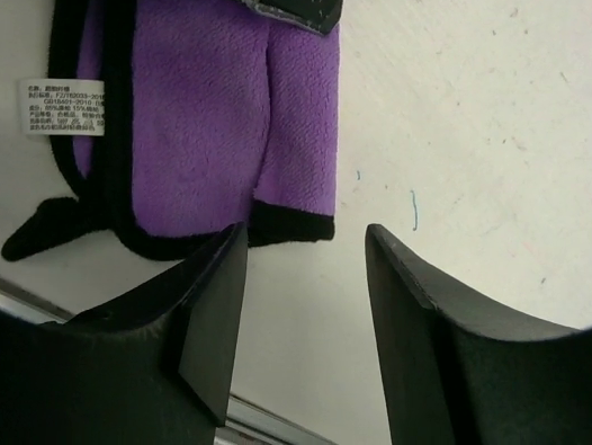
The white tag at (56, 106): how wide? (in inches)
Approx. 0.8 in.
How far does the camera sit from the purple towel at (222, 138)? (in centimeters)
Approx. 18.0 cm.
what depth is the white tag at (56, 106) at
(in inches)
Approx. 6.4 in.
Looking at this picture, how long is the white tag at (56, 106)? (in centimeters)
Approx. 3.0 cm.
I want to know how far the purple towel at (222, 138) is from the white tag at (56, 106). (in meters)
Approx. 0.062 m.
